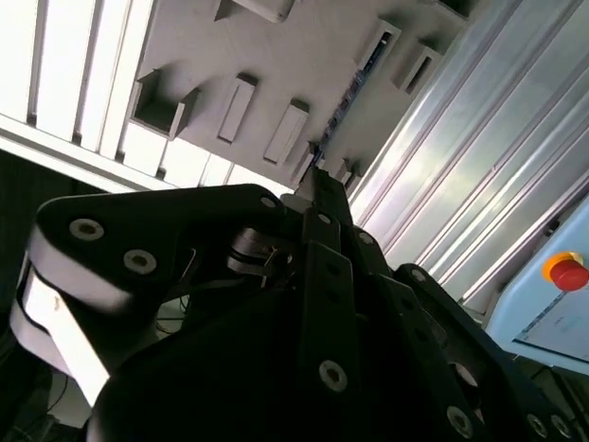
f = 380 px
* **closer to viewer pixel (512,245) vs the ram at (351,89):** ram at (351,89)
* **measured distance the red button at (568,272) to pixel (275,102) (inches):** 11.9
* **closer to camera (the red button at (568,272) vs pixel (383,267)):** pixel (383,267)
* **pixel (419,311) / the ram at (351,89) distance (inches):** 9.3
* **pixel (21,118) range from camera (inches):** 13.1
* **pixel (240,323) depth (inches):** 3.0
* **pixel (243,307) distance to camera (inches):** 3.2
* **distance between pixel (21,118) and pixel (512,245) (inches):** 19.2
